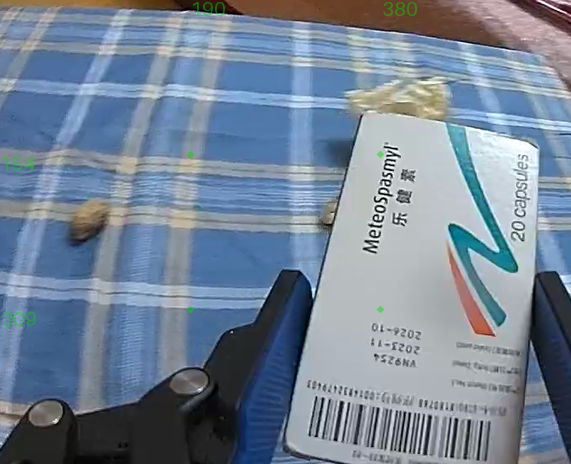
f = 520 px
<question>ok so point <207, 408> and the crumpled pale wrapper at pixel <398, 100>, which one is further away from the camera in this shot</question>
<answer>The crumpled pale wrapper at pixel <398, 100></answer>
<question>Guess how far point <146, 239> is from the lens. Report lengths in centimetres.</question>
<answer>27.4 centimetres</answer>
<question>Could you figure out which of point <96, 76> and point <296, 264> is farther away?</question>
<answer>Point <96, 76></answer>
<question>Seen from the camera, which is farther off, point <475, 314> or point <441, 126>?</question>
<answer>Point <441, 126></answer>
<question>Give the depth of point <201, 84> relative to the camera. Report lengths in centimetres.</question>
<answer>35.3 centimetres</answer>
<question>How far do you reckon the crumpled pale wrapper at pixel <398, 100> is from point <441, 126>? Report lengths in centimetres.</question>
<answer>17.8 centimetres</answer>
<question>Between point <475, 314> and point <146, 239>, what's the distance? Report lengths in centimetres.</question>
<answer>20.4 centimetres</answer>
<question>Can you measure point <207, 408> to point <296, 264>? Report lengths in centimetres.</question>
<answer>19.1 centimetres</answer>
